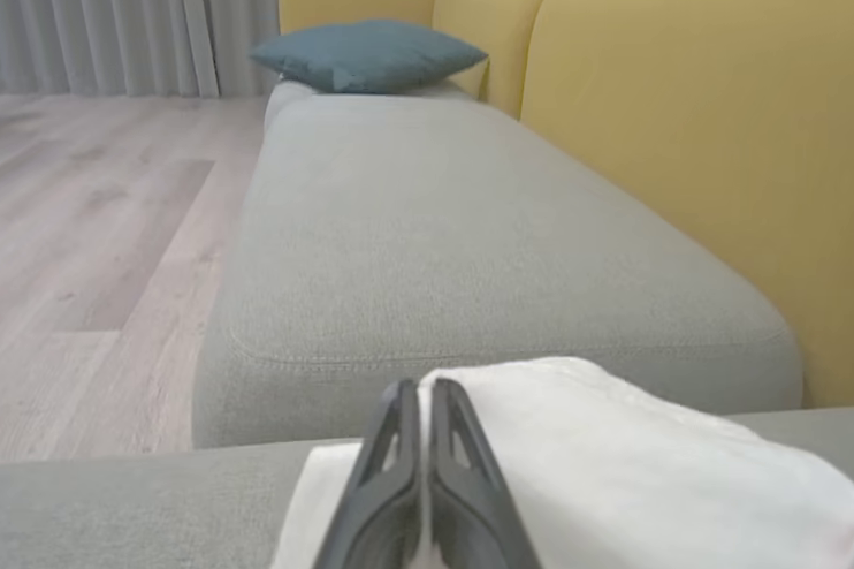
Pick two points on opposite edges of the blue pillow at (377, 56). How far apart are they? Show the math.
Actual span ≈ 65.6 cm
Edge pixels: (251, 56), (486, 56)
Span in the image = 486 − 251 = 235 px
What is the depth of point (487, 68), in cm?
157.1
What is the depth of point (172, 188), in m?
1.801
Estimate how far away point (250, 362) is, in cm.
44.6
